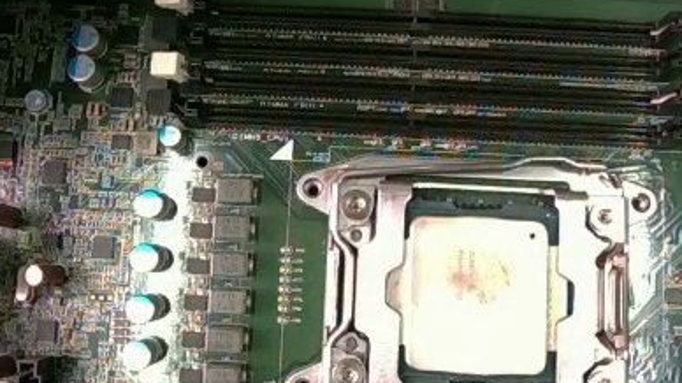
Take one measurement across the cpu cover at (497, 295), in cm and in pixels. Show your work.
Real size ~ 8.4 cm
Edges: (325, 293), (629, 298)
Size in the image = sqrt((629 - 325)**2 + (298 - 293)**2) = 304 px
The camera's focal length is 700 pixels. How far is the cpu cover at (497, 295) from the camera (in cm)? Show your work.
Distance = focal length * real size / size in the image = 700 * 8.4 / 304 = 19.3 cm
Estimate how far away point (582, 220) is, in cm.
19.2
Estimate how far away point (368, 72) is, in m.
0.203
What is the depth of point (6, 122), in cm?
20.3
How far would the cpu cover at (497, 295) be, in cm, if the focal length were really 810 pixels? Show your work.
Distance = focal length * real size / size in the image = 810 * 8.4 / 304 = 22.4 cm
